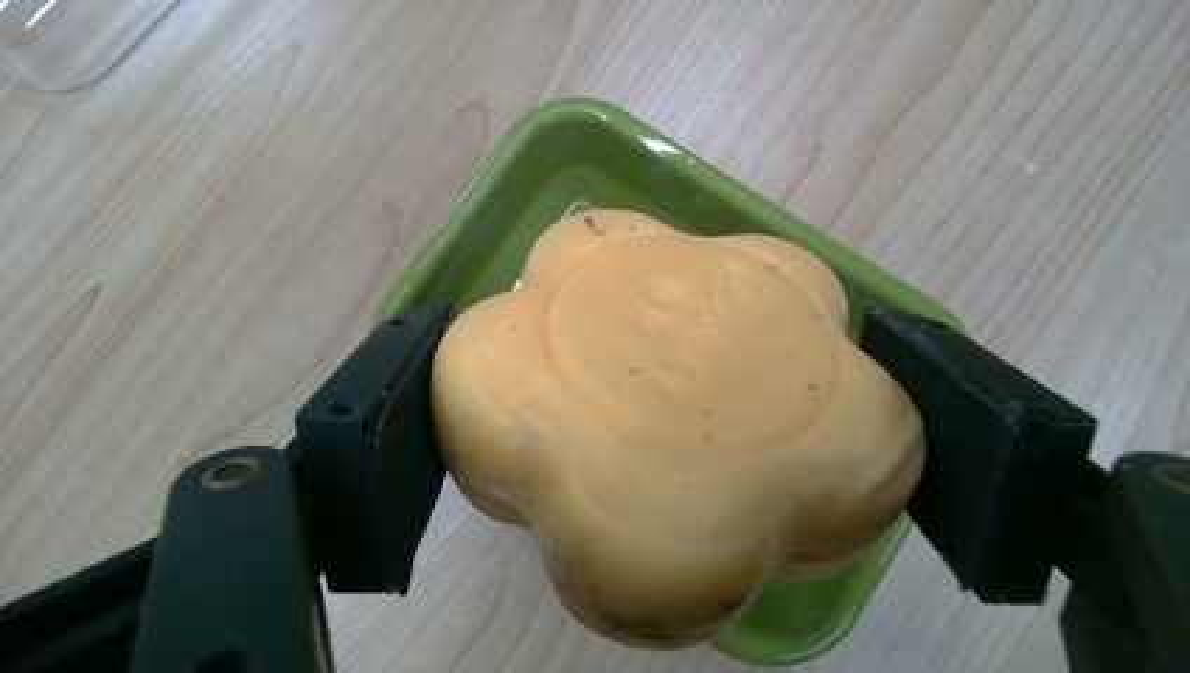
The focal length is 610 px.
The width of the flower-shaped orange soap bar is 5.1 cm.
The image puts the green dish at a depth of 15.8 cm.
